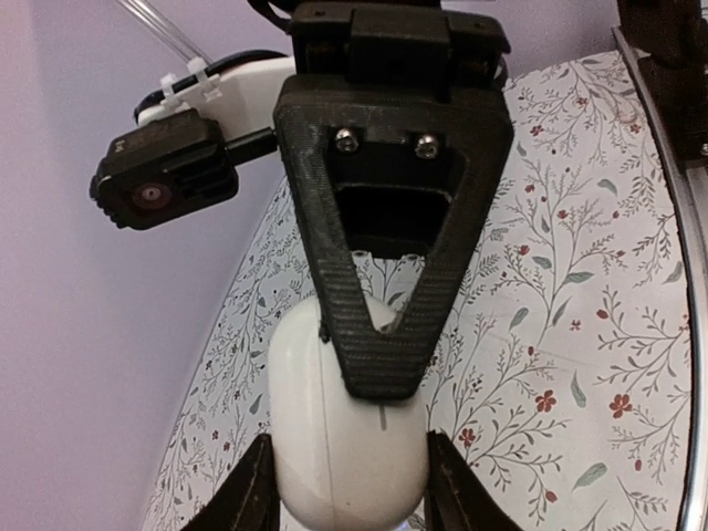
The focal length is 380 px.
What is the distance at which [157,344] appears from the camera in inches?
24.05

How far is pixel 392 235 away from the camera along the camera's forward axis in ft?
0.436

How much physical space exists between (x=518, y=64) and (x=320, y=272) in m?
0.621

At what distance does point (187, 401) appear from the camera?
1.974 feet

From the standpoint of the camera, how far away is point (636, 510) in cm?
17.0

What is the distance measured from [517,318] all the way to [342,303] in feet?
0.935

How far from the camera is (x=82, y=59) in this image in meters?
0.527

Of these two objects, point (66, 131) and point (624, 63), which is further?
point (66, 131)

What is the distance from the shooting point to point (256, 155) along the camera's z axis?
0.436ft

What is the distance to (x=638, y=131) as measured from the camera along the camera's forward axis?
1.041ft

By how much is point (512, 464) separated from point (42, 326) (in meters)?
0.665

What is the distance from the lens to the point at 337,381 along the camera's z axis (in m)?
0.084

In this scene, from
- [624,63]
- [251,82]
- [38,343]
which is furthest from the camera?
[38,343]

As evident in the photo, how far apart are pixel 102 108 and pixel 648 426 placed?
0.873 meters

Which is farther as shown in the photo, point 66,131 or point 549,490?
point 66,131

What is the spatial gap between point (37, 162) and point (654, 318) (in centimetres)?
84.0

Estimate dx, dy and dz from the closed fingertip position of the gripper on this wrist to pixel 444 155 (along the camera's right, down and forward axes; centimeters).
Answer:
(2.5, -8.0, 0.3)

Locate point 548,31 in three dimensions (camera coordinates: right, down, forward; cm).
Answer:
(30.8, -35.8, 46.1)

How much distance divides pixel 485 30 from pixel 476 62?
1.0 cm

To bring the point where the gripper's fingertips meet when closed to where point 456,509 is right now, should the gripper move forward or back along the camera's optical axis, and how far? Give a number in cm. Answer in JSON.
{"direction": "back", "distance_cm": 3.1}

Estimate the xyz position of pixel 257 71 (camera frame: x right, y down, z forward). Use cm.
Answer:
(-3.3, -6.7, 11.9)

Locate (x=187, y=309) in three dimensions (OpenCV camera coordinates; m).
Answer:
(-0.308, 0.092, 0.663)

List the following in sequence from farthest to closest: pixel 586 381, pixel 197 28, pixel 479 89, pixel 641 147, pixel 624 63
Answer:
pixel 197 28 → pixel 624 63 → pixel 641 147 → pixel 586 381 → pixel 479 89

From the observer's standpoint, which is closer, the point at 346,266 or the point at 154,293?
the point at 346,266

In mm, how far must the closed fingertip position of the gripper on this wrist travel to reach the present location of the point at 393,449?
20

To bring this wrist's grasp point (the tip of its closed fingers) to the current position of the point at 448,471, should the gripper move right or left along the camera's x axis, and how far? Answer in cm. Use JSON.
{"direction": "right", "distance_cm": 2.1}

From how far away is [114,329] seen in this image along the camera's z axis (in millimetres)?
558
